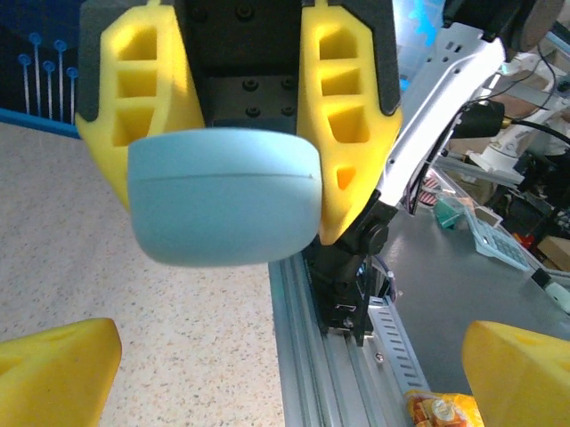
Pick the nearer of the spot at pixel [278, 117] and the spot at pixel [321, 69].
Answer:
the spot at pixel [321, 69]
Can you tell me whether the spot at pixel [451, 298] or the spot at pixel [126, 26] is closer to the camera?
Answer:
the spot at pixel [126, 26]
Relative to the camera, is the spot at pixel [120, 124] nearer than the spot at pixel [119, 214]? Return a boolean.
Answer:
true
Measure the straight-line distance from the spot at pixel [321, 69] to the spot at pixel [126, 26].
Answer:
5.4 centimeters
